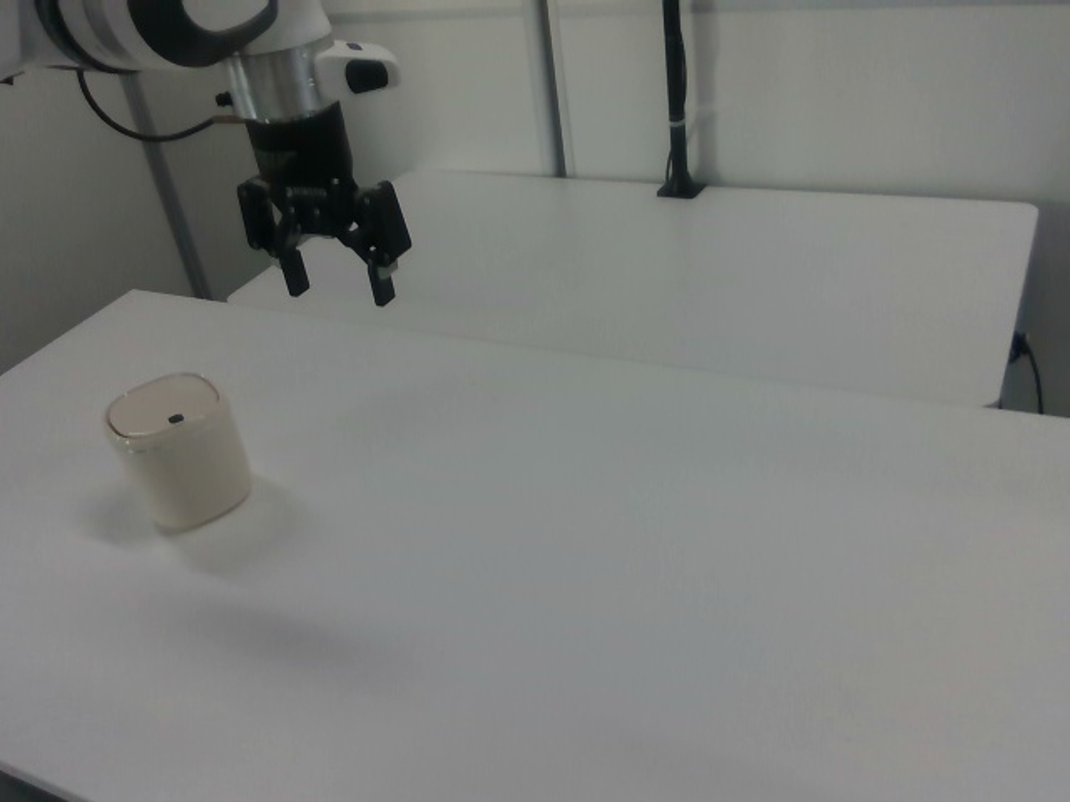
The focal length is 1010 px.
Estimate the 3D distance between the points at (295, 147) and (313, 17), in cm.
9.5
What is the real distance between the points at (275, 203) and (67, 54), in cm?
19.2
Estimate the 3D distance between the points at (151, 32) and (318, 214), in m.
0.20
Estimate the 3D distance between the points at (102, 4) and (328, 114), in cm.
18.8
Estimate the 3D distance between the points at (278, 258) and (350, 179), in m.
0.11
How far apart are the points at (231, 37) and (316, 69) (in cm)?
8.3
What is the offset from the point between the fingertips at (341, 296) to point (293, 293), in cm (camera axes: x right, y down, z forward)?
-4.4, -0.4, 0.8
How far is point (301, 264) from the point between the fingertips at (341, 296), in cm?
4.9
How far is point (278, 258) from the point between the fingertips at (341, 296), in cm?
6.3
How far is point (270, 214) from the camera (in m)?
0.87
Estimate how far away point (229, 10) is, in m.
0.66
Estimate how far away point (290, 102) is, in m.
0.75
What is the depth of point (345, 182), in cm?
80.5
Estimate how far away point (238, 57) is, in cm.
73.3
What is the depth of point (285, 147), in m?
0.77
